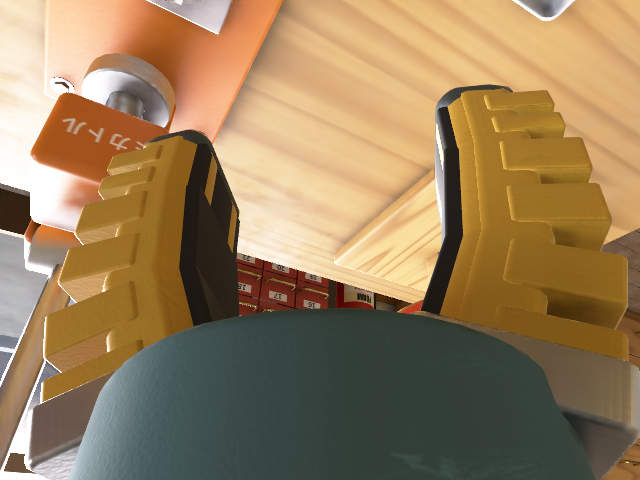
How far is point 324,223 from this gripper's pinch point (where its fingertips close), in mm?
418

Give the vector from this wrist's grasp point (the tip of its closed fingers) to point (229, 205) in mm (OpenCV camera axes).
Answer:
(-27, 5, 8)

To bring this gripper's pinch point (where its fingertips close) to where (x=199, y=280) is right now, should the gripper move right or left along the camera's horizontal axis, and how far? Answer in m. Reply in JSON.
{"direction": "left", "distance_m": 0.024}

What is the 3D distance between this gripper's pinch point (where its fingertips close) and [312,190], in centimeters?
36.8

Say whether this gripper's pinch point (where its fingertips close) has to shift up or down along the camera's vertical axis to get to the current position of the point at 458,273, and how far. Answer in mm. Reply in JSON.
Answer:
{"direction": "down", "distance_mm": 20}

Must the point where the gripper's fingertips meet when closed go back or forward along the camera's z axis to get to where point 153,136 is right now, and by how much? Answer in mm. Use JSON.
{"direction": "forward", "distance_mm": 136}

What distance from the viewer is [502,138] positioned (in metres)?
0.090

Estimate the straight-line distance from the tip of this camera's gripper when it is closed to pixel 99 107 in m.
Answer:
0.185

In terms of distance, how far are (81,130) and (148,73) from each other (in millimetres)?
61

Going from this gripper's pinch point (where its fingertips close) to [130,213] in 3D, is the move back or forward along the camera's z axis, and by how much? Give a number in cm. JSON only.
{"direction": "back", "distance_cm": 2.4}

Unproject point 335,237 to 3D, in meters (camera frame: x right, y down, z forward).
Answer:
(0.019, -0.003, 0.561)

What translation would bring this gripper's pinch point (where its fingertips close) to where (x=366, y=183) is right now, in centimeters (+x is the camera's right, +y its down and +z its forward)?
(4.7, -4.4, 35.3)

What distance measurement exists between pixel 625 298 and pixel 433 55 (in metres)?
0.319

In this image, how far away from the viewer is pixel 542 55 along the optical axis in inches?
13.25

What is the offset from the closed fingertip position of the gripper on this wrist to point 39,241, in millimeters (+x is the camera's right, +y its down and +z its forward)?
(-151, 16, 121)

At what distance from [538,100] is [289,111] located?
31.5 centimetres

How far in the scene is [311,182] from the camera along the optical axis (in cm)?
47.2

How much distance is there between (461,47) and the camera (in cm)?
33.4

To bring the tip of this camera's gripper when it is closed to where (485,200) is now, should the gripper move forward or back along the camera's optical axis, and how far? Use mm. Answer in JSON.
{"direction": "back", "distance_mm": 38}

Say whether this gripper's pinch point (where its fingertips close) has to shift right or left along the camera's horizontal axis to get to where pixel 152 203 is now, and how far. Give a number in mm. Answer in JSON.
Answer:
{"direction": "left", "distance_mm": 38}
